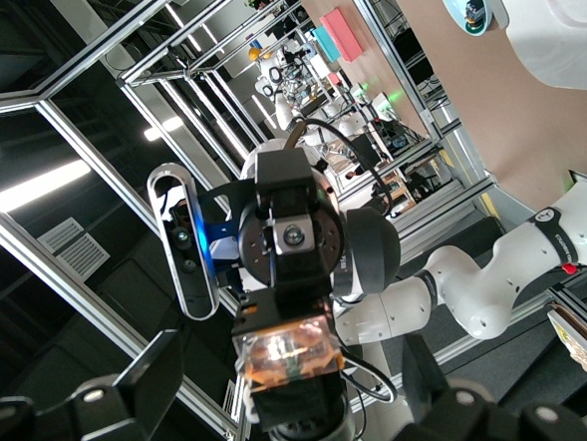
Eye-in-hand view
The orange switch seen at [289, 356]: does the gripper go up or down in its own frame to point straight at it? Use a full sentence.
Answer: In gripper coordinates, pointing straight at the orange switch seen at [289, 356] requires the gripper to move down.
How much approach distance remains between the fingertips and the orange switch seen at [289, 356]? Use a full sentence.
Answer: In the pointing direction, the distance still to close between the jaws and the orange switch seen at [289, 356] is 53 millimeters.
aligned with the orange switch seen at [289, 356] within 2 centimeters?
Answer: no
